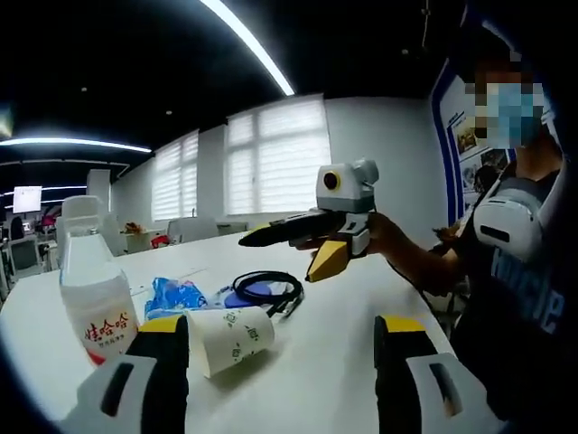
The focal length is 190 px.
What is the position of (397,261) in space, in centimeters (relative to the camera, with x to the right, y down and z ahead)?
(17.6, 5.1, 26.9)

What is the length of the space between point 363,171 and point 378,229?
0.084 meters

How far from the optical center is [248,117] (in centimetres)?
262.6

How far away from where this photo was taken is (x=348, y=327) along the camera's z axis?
0.228m

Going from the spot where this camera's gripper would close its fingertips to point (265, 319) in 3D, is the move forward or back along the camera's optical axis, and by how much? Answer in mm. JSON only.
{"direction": "forward", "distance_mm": 62}

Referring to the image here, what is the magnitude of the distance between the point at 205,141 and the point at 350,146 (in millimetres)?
2411

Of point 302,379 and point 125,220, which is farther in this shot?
point 125,220

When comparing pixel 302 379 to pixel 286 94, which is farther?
pixel 286 94

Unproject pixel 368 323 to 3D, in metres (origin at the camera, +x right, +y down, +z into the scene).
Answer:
(0.115, 0.132, 0.232)

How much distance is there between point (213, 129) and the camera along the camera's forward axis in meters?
2.829

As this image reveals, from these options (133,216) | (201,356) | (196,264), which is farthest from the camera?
(133,216)

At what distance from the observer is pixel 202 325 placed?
0.138m

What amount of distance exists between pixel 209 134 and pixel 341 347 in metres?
3.540

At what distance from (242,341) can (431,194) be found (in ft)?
8.320

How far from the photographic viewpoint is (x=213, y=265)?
22.69 inches

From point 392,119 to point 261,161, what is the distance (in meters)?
1.927

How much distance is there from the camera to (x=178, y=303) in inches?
8.55

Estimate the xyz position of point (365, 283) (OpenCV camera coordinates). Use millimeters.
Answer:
(170, 118, 386)

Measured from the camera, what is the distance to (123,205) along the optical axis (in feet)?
13.573

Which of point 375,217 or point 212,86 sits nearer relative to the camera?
point 375,217

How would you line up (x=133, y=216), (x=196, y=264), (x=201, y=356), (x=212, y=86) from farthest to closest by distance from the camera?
(x=133, y=216), (x=212, y=86), (x=196, y=264), (x=201, y=356)

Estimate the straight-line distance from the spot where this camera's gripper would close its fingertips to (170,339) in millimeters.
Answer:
78

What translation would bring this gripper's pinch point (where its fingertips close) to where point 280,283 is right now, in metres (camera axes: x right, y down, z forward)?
(-0.013, 0.060, 0.262)

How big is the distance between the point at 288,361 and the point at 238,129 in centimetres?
316.1

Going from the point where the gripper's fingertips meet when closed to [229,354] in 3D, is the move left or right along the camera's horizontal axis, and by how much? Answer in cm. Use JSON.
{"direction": "left", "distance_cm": 4.9}

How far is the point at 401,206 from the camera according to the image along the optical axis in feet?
6.604

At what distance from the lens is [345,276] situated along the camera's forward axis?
44.7 centimetres
